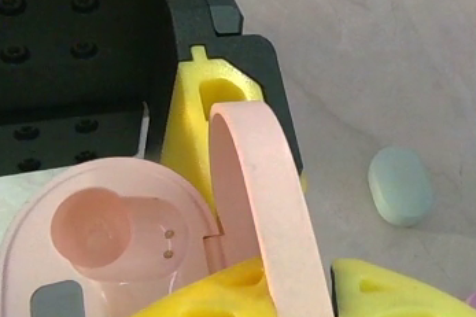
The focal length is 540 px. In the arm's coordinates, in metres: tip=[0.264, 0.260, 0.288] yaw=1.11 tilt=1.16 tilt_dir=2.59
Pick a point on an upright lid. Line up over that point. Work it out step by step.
Upright lid: pixel (269, 206)
Going straight down, the gripper lands at: (312, 287)
Gap right in the image ≈ -0.010 m
Gap up in the image ≈ 0.003 m
Image right, in the arm's axes = (cos(yaw), sin(yaw)) = (cos(1.11), sin(1.11)) = (0.445, 0.896)
Image up, in the arm's axes = (-sin(yaw), cos(yaw)) = (-0.896, 0.445)
Move = gap right × image right + gap up × image up = -0.010 × (0.445, 0.896) + 0.003 × (-0.896, 0.445) = (-0.007, -0.008) m
Goal = tip + move = (0.264, 0.260) + (-0.007, -0.008) = (0.257, 0.252) m
Distance to move = √((-0.007)² + (-0.008)²) = 0.011 m
Lined up before the move (within 0.02 m)? 0.011 < 0.02, so yes
